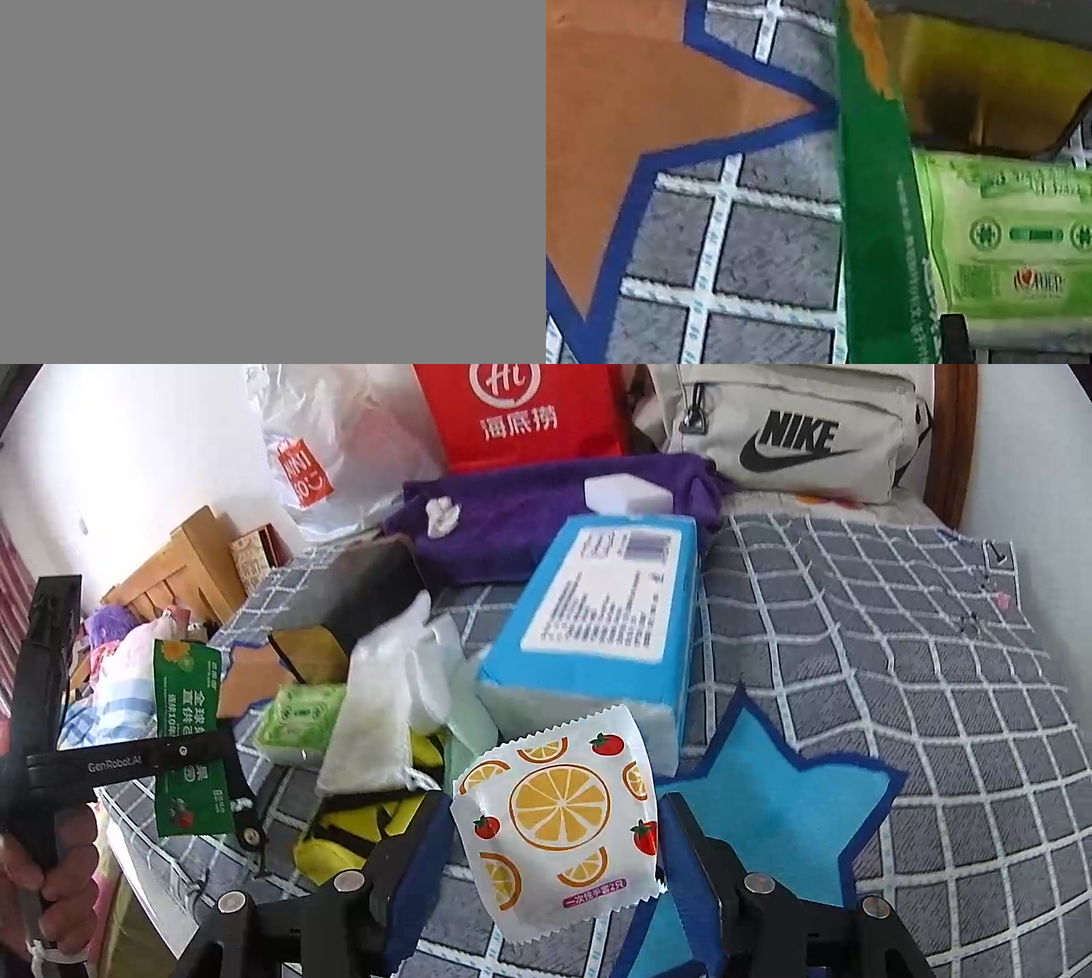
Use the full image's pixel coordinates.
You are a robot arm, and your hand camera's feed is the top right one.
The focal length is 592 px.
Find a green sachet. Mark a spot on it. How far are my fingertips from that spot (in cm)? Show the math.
Where the fingertips would meet: pixel (904, 336), depth ≈ 13.1 cm
Green sachet: pixel (891, 285), depth ≈ 7.8 cm
Forward = object depth - fingertip depth = 7.8 - 13.1 = -5.3 cm
Right of the fingertips ≈ -0.2 cm
Down from the fingertips ≈ -2.1 cm
Total distance = √(forward² + right² + down²) = √((-5.3)² + (-0.2)² + (-2.1)²) = 5.7 cm
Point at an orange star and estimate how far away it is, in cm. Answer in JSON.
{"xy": [579, 111], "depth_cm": 18.6}
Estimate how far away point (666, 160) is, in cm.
18.5
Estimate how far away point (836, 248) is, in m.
0.18
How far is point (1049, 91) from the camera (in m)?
0.19
